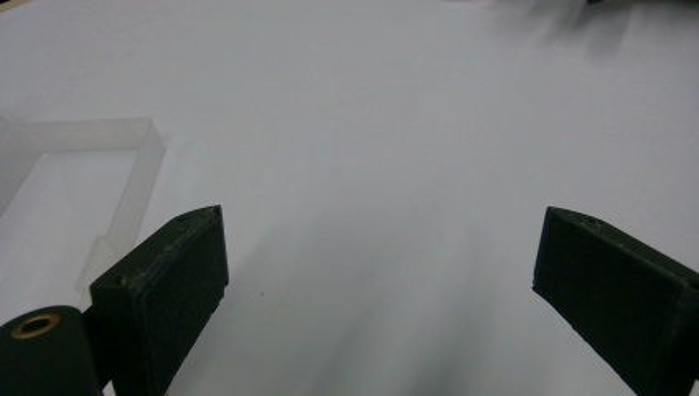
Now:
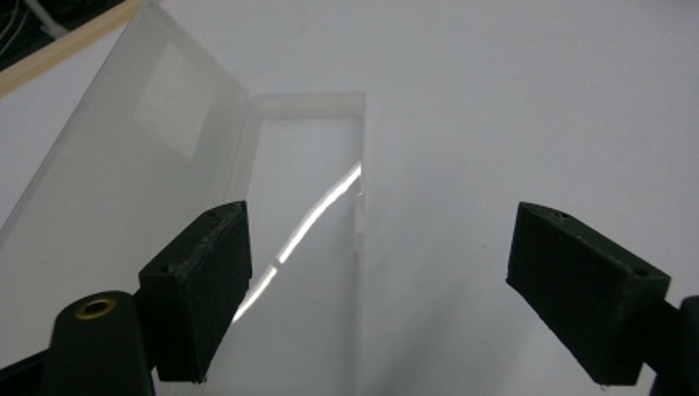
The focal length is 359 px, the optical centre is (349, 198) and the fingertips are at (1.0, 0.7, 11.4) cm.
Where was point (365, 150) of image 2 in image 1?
[154, 188]
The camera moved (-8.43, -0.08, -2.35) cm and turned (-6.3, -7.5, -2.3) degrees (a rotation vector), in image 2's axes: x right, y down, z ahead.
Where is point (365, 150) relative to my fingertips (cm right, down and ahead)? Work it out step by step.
Same point in image 1: (154, 188)
Lens distortion: small
With the camera's turn undone = (154, 188) rotated by (6.3, 7.5, 2.3) degrees = (211, 143)
Disparity in x = 211 - 365 = -154 px
Pixels from centre = 211 - 349 = -138 px
Depth = (focal length × move right - pixels from centre × move ahead) / disparity = (359 × (-8.43) - (-138) × (-2.35)) / (-154) = (-3026.37 - 324.3) / (-154) = -3350.67 / (-154) = 21.8 cm
Right of the camera = (x - centre x) × depth / focal length = (365 - 349) × 21.8 / 359 = 1.0 cm
Down from the camera = (y - centre y) × depth / focal length = (150 - 198) × 21.8 / 359 = -2.9 cm
Offset = (right, down, depth) - fingertips = (1.0, -2.9, 21.8) - (1.0, 0.7, 11.4) = (0.0, -3.6, 10.4) cm
Would closing now pinch that exact spot? no
